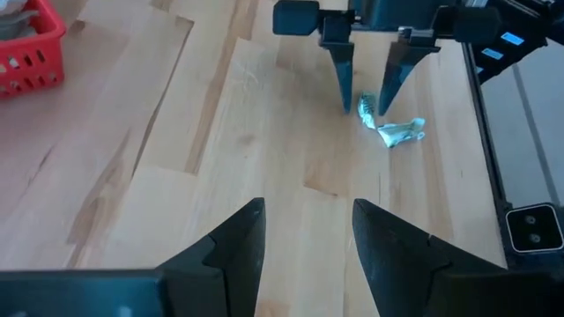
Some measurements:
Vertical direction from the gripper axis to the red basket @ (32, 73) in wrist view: Up
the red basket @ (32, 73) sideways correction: Left: 17.8 cm
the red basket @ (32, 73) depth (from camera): 18.8 cm
